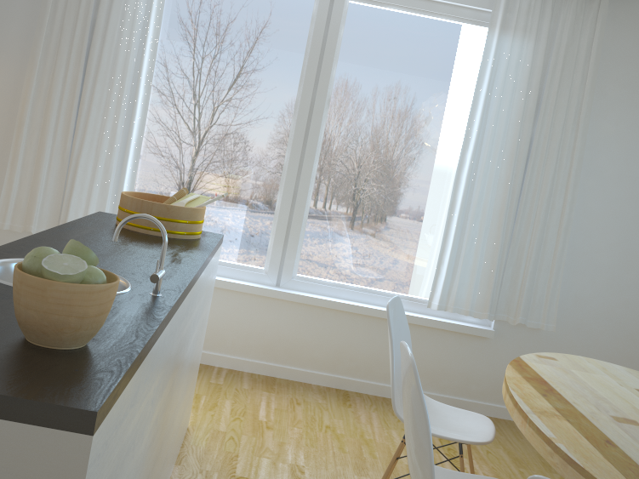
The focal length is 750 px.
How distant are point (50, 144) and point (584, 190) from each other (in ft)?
10.7

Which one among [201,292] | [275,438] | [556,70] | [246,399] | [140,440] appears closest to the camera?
[140,440]

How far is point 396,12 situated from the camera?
4.59 m

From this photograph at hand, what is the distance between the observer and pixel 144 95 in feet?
14.6

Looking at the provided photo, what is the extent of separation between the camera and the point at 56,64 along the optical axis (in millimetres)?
4369

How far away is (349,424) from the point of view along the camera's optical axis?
418cm

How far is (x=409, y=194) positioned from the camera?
4.73 metres

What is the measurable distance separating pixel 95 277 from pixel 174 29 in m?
3.37

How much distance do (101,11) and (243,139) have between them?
1130mm

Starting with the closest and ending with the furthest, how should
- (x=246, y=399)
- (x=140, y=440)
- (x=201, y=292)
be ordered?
1. (x=140, y=440)
2. (x=201, y=292)
3. (x=246, y=399)

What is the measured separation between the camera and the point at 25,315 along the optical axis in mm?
1435

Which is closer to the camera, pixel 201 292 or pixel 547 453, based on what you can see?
pixel 547 453

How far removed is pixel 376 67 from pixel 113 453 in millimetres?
3566

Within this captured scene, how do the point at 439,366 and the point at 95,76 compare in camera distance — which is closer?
the point at 95,76

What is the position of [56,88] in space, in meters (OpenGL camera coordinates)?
(-1.56, 0.90, -4.38)

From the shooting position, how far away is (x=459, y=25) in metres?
4.61

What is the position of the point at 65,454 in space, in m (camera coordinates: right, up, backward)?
(-0.41, -0.34, -1.22)

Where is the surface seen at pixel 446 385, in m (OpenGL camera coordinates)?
(0.79, -0.91, -4.80)

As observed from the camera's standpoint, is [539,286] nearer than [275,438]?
No

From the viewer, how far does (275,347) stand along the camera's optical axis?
15.5ft

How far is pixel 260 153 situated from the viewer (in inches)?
183

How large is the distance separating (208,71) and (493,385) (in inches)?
104

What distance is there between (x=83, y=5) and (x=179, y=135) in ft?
3.12
